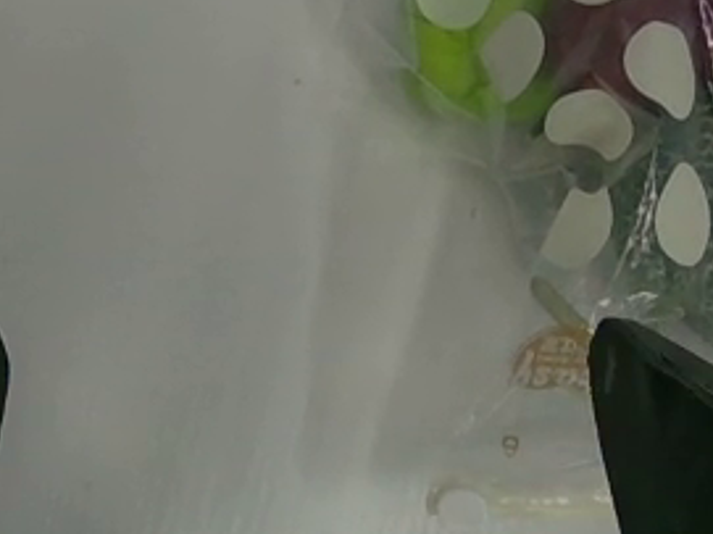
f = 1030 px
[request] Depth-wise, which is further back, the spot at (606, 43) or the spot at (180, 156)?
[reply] The spot at (180, 156), by depth.
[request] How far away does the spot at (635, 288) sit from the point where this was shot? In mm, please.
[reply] Somewhere near 308 mm.
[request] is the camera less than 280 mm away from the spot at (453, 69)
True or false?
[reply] false
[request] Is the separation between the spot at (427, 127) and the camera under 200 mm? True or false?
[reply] false
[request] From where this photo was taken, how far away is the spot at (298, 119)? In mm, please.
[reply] 391 mm.
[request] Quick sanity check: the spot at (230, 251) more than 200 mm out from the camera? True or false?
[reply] true
